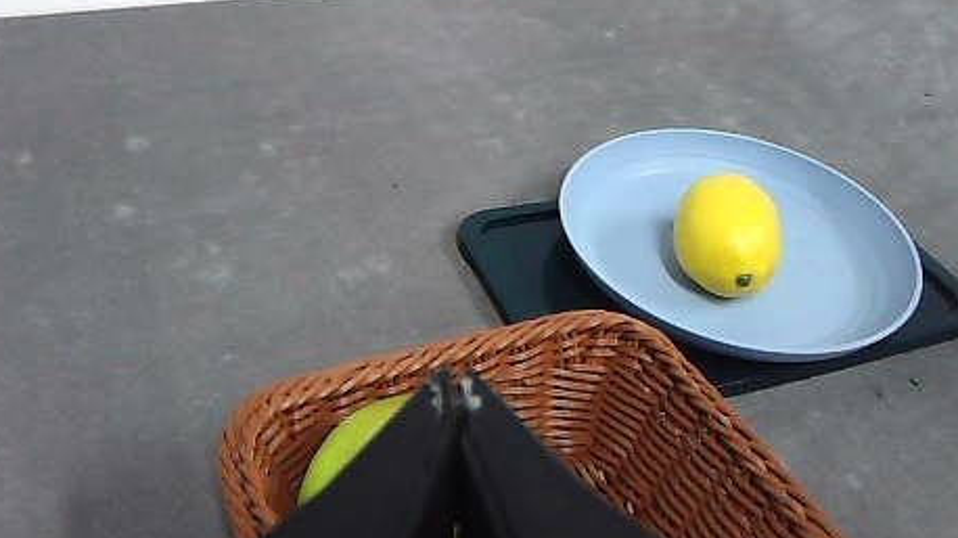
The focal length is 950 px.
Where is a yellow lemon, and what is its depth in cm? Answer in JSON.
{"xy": [731, 233], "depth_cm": 49.8}
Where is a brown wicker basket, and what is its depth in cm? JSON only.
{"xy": [649, 421], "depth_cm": 40.8}
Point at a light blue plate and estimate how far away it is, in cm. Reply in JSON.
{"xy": [837, 296], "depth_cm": 54.0}
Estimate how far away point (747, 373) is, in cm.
48.5
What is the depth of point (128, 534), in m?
0.385
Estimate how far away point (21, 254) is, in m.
0.513
